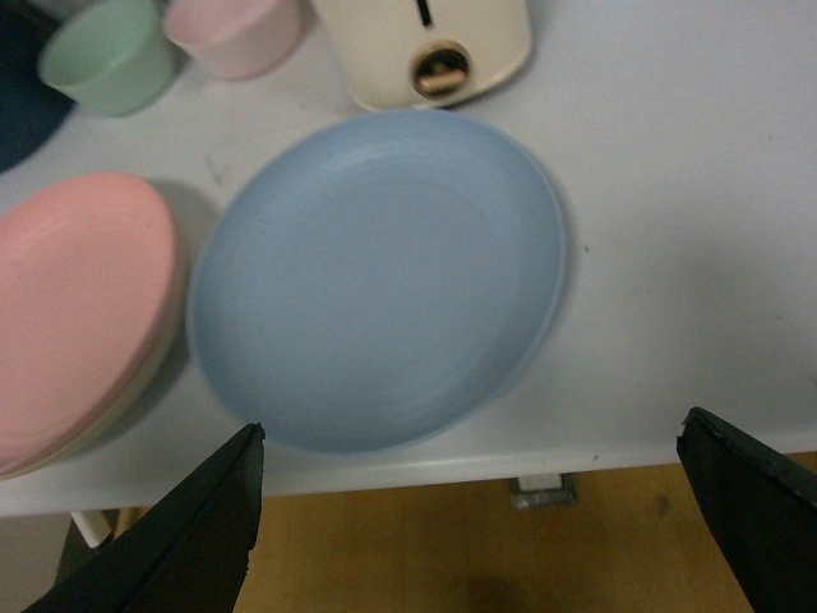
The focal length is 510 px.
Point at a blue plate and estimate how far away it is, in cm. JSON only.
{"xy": [375, 287], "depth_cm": 30.5}
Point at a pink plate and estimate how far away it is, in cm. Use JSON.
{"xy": [89, 248], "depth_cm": 38.7}
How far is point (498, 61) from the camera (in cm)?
32.3
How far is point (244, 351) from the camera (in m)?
0.304
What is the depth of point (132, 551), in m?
0.067
